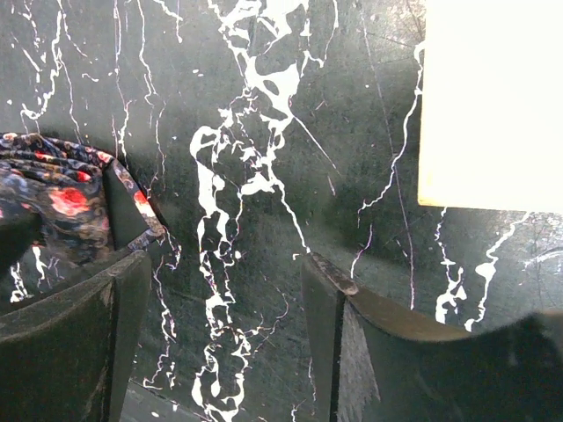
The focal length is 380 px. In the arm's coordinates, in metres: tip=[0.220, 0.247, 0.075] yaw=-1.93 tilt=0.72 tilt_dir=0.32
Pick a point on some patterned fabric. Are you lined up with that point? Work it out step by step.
Patterned fabric: at (32, 173)
Spot straight below the gripper: (283, 215)
Gap right in the picture ≈ -0.141 m
Gap up in the picture ≈ 0.015 m
Picture right, in the arm's axes = (cos(yaw), sin(yaw)) = (cos(-1.93), sin(-1.93)) = (-0.352, -0.936)
Picture up, in the arm's axes = (-sin(yaw), cos(yaw)) = (0.936, -0.352)
Move = gap right · picture right + gap up · picture up = -0.141 · (-0.352, -0.936) + 0.015 · (0.936, -0.352) = (0.064, 0.127) m
Target = tip + move = (0.220, 0.247) + (0.064, 0.127) = (0.284, 0.374) m
Distance to move = √(0.064² + 0.127²) = 0.142 m
Lined up (within 0.02 m)? 0.142 ≥ 0.02, so no
